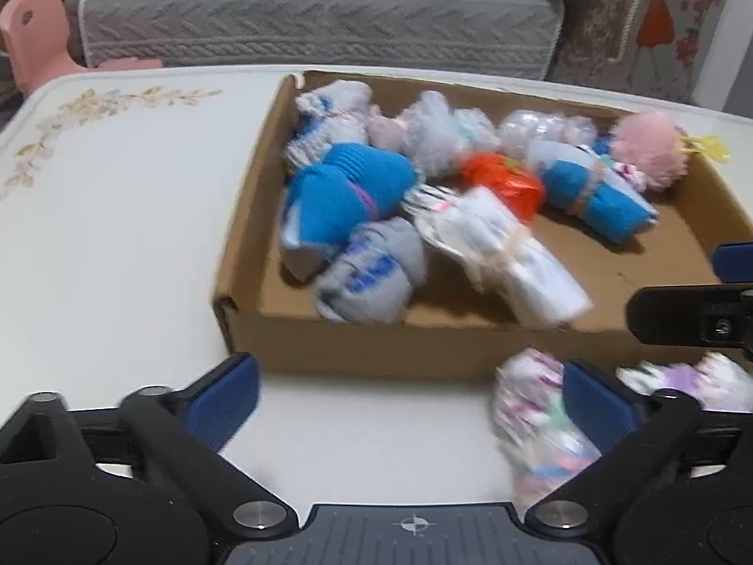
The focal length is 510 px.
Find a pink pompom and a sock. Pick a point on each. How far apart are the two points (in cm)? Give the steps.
Pink pompom: at (648, 141), depth ≈ 36.1 cm
Sock: at (371, 280), depth ≈ 24.0 cm
Offset in the image plane ≈ 22.4 cm
Depth offset = 36.1 - 24.0 = 12.1 cm
Straight-line distance = sqrt(offset in the image plane^2 + depth offset^2) = sqrt(22.4^2 + 12.1^2) = 25.5 cm
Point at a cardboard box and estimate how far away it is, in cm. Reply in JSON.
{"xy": [458, 333], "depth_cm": 21.7}
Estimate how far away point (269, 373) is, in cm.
24.0
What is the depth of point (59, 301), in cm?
24.8
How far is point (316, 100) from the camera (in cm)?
34.2
